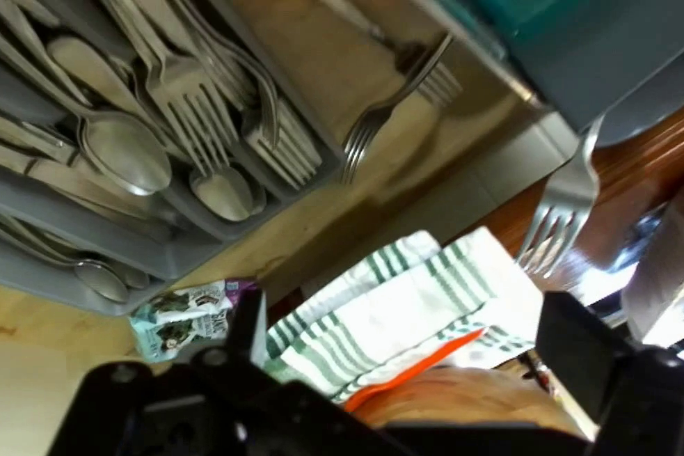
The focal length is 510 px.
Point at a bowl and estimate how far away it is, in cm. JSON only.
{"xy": [474, 397], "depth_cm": 43.5}
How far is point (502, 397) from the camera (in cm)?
43.8
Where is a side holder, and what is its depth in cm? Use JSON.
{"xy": [672, 91], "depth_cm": 28.4}
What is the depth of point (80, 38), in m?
0.281
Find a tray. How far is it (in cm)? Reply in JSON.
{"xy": [181, 256], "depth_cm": 44.8}
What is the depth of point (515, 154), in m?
0.543
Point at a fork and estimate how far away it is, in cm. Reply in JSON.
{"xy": [573, 186], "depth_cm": 29.3}
